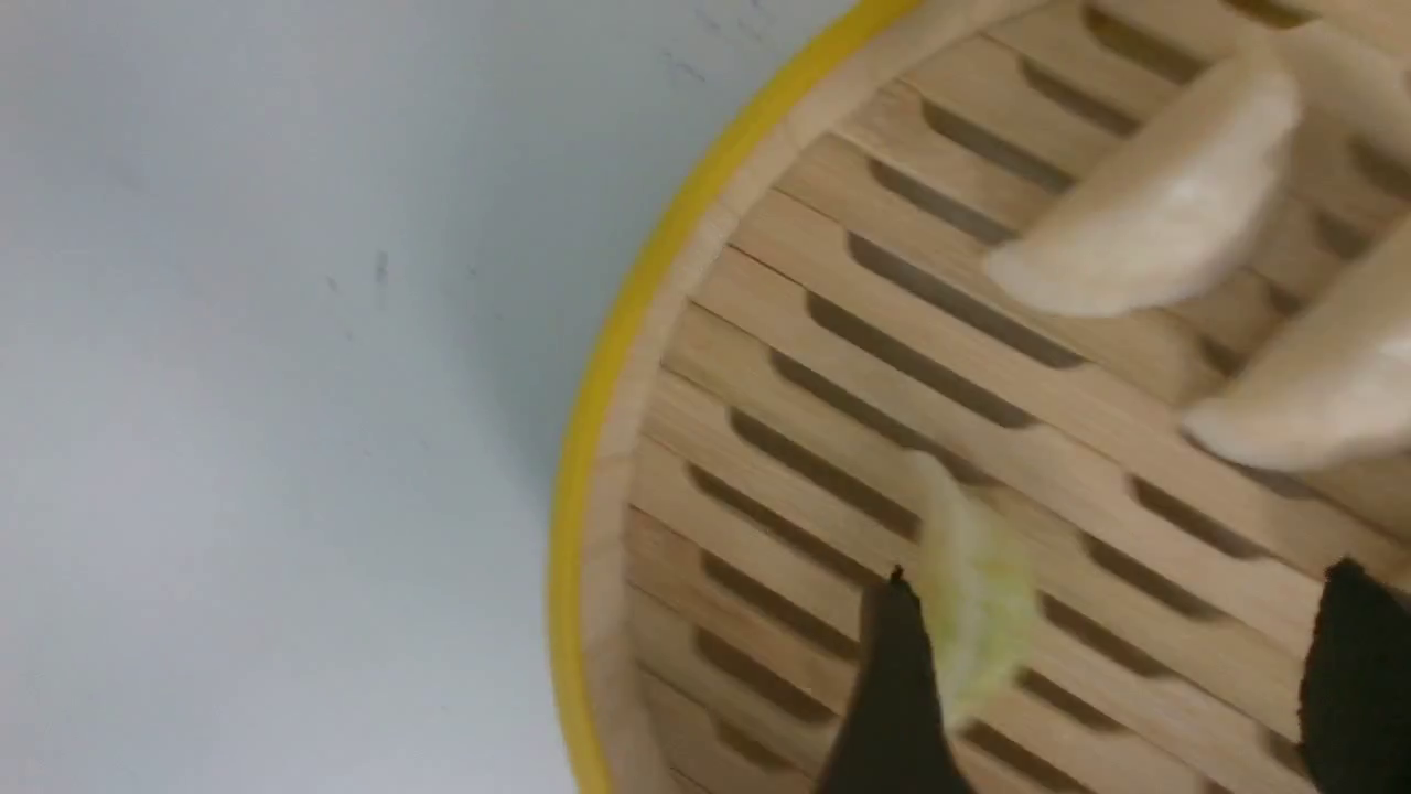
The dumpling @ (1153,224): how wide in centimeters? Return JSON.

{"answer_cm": 2.9}

